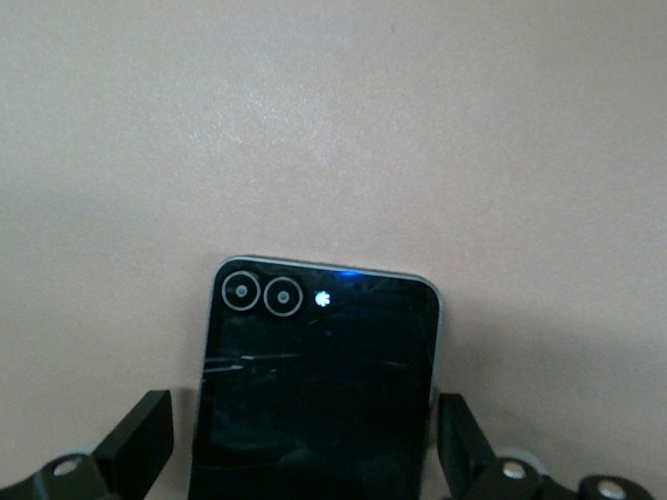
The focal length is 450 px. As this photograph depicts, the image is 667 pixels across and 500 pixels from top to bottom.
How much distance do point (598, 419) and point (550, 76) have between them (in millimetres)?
113

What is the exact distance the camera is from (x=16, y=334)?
6.45 inches

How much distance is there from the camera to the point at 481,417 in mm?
148

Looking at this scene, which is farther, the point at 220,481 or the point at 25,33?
the point at 25,33

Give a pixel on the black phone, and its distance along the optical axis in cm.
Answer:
(314, 391), 13.8 cm

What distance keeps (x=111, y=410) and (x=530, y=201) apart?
0.161m

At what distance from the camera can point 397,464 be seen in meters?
0.138

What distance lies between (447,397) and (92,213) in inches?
5.37

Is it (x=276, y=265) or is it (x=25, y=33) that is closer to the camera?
(x=276, y=265)

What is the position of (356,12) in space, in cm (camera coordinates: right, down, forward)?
(0.8, -8.1, 15.2)

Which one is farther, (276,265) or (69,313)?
(69,313)

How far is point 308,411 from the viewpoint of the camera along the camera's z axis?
13.8 cm

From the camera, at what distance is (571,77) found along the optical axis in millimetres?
145

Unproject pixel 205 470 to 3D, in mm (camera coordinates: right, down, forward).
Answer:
(-40, 68, 141)

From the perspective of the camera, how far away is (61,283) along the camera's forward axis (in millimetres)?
162

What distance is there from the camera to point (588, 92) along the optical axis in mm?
145

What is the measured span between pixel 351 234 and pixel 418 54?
0.065m

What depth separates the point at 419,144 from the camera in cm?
15.0
